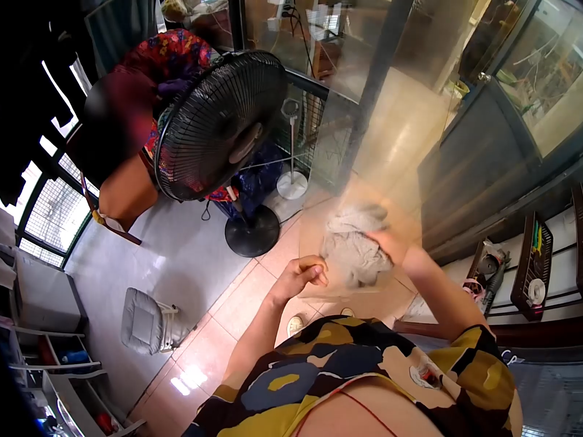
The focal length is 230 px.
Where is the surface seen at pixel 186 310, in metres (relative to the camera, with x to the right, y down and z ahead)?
(-0.763, 0.631, 1.372)

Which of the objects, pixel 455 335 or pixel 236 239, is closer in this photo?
pixel 455 335

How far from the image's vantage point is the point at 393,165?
1320 mm

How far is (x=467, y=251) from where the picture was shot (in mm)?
976

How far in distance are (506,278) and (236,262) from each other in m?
1.542

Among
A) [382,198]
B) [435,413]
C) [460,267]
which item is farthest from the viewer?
[382,198]

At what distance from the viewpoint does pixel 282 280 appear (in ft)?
1.484

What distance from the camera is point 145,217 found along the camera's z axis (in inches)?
60.41

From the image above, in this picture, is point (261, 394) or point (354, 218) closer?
point (261, 394)

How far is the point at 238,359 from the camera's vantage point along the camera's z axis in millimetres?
355

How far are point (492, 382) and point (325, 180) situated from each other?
4.483ft

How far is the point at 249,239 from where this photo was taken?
60.37 inches

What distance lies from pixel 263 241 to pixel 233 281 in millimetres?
347

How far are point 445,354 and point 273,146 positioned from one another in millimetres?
1443

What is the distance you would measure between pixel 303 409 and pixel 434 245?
148.1cm

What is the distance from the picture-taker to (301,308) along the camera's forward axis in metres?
1.334

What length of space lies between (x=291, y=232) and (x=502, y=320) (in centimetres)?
129.3

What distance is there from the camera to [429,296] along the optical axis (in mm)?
337

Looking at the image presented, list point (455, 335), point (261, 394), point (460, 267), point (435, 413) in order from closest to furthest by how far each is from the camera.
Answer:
point (435, 413), point (261, 394), point (455, 335), point (460, 267)

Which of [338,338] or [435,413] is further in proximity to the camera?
[338,338]

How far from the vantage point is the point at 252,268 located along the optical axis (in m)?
1.459

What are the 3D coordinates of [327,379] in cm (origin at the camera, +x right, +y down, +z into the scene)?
(3.4, 17.9, 20.2)

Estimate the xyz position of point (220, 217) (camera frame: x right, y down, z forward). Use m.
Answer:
(-0.516, -0.011, 1.573)
